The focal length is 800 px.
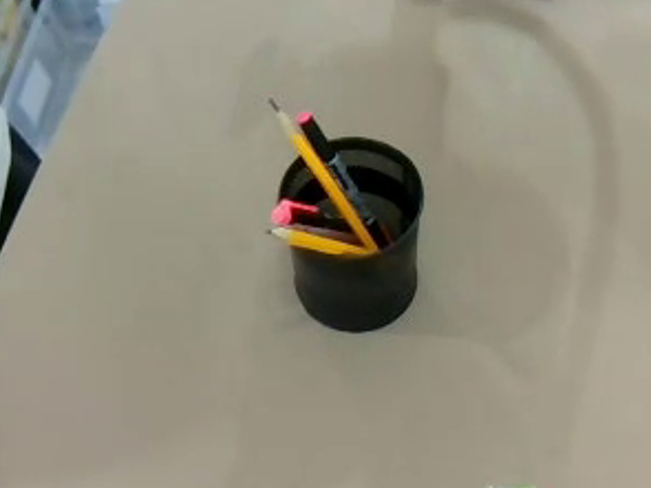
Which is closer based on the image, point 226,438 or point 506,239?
point 226,438

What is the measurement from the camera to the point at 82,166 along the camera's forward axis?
0.603 meters

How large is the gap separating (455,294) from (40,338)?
28.7 centimetres

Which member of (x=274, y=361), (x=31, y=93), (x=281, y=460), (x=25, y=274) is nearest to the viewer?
(x=281, y=460)

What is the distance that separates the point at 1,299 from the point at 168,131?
18.3 cm

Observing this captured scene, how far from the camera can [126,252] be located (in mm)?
561

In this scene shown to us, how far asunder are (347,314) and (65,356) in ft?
0.641

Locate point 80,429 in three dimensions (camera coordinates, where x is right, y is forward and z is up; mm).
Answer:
(-160, 497, -121)

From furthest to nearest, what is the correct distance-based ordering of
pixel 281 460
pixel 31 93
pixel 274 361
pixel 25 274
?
pixel 31 93
pixel 25 274
pixel 274 361
pixel 281 460

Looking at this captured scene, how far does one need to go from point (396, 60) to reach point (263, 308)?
0.783 feet

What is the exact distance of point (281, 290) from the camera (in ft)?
1.769

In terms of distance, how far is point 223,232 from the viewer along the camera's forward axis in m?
0.565

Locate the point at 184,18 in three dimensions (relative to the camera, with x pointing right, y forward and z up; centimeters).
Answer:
(-12.1, 67.7, 19.9)

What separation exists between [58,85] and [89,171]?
1.380 meters

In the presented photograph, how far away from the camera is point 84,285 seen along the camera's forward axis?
55.0 cm

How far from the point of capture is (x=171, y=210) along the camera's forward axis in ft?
1.894

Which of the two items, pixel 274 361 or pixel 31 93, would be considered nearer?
pixel 274 361

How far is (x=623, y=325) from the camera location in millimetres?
511

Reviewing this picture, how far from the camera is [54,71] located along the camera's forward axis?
1862 millimetres

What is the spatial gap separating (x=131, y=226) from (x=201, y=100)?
12.3cm

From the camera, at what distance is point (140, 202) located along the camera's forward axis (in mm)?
583

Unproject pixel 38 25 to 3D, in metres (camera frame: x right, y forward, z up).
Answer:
(-0.704, 1.864, 0.556)

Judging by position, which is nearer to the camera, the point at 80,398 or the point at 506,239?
the point at 80,398
